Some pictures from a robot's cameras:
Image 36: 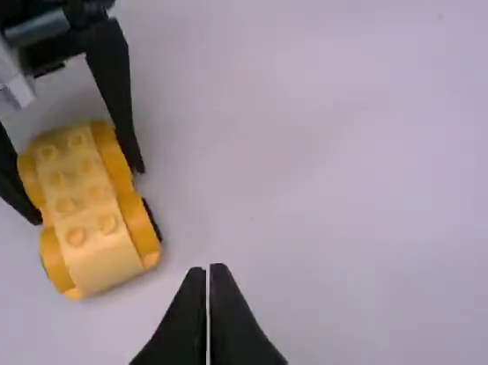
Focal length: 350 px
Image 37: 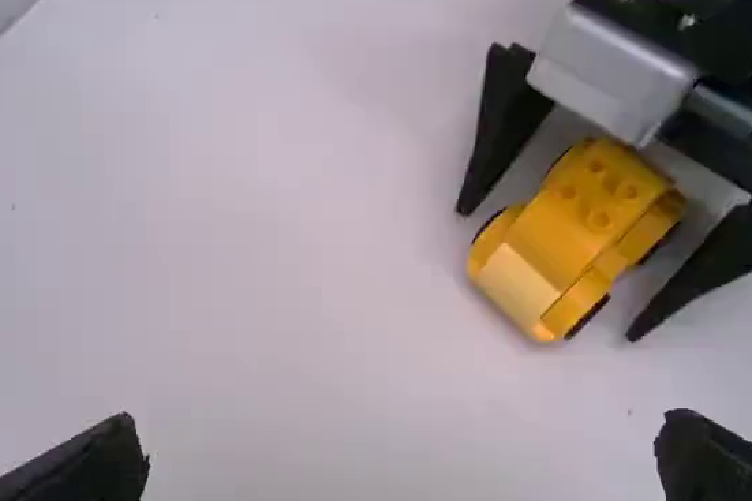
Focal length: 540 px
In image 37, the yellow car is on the right.
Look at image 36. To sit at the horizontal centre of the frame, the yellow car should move right.
